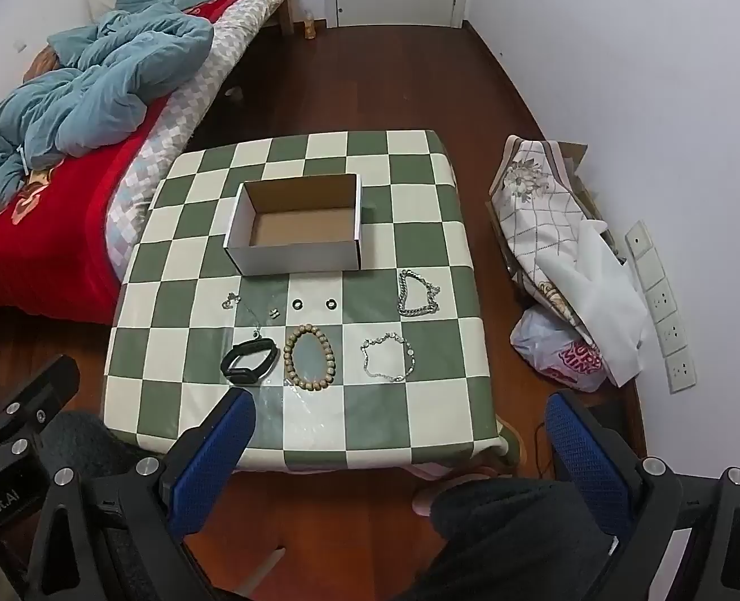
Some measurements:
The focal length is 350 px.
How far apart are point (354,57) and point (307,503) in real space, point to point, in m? ~2.084 metres
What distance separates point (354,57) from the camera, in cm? ~164.0 centimetres
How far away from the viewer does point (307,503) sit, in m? ~0.734 metres
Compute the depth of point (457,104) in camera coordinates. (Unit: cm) ~140.4 centimetres
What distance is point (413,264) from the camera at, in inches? ~19.6 inches
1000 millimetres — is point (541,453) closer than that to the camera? yes
